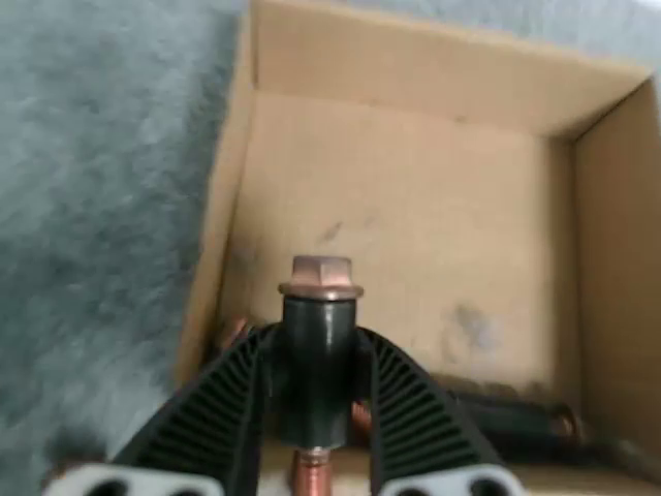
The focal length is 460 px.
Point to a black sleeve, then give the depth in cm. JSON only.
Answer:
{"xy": [317, 373], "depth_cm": 11.4}

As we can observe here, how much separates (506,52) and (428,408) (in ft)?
0.501

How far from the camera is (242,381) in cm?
9.9

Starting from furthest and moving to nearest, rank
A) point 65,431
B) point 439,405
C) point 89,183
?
point 89,183, point 65,431, point 439,405

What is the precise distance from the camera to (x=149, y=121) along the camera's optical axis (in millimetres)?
205

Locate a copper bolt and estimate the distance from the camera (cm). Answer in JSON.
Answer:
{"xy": [321, 277], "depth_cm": 11.4}

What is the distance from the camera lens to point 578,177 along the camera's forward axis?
22.3 centimetres

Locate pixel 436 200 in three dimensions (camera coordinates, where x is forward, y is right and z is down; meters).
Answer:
(0.213, 0.043, -0.022)

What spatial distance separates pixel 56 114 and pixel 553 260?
22.7 cm

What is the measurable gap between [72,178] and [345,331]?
144mm

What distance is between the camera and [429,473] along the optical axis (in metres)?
0.078

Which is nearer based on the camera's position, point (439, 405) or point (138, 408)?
point (439, 405)

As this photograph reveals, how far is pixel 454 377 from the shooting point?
0.625ft

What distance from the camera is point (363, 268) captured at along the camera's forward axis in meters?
0.199

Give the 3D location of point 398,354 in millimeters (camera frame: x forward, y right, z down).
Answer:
(112, 14, 26)

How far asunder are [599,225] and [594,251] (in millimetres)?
11

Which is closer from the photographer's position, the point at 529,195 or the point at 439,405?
the point at 439,405

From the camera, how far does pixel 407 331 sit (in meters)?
0.194

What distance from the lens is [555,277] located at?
0.210m
